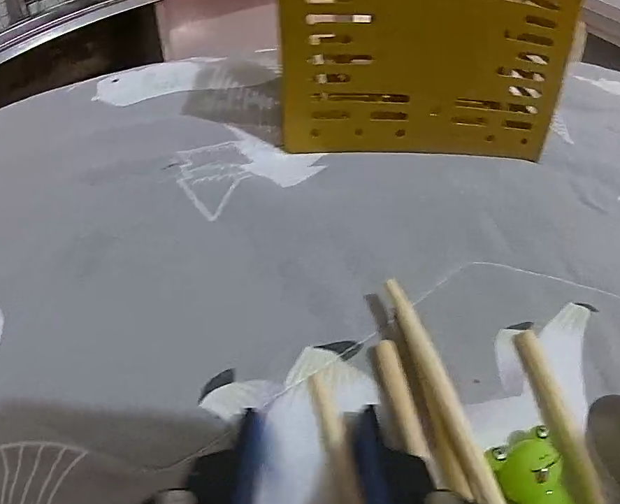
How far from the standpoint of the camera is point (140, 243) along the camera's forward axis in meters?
0.174

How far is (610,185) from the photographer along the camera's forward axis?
21.2 centimetres

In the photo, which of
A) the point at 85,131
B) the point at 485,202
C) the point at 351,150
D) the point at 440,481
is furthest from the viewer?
the point at 85,131

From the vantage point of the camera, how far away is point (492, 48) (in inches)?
7.29

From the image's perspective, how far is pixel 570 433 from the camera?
108mm

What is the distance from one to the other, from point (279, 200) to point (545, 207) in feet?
0.429

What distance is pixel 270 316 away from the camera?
148mm

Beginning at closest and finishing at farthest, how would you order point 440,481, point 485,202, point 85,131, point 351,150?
point 440,481, point 485,202, point 351,150, point 85,131

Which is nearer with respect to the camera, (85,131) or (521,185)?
(521,185)

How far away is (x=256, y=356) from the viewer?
0.136 meters

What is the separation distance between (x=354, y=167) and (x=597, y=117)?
0.227 meters

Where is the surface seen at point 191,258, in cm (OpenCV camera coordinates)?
(-4.7, 0.2, 16.7)

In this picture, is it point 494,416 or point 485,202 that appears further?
point 485,202

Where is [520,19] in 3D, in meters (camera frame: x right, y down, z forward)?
(0.101, -0.118, 0.172)

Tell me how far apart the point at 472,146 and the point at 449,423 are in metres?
0.166

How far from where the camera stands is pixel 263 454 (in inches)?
4.44

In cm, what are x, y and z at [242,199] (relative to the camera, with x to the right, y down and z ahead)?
(-3.0, -2.4, 19.3)

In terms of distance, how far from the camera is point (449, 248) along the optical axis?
171 millimetres

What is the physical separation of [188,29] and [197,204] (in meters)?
0.877

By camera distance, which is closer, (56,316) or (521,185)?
(56,316)

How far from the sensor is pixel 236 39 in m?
0.994

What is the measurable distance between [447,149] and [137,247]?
167 mm

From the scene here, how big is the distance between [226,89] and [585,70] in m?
0.362
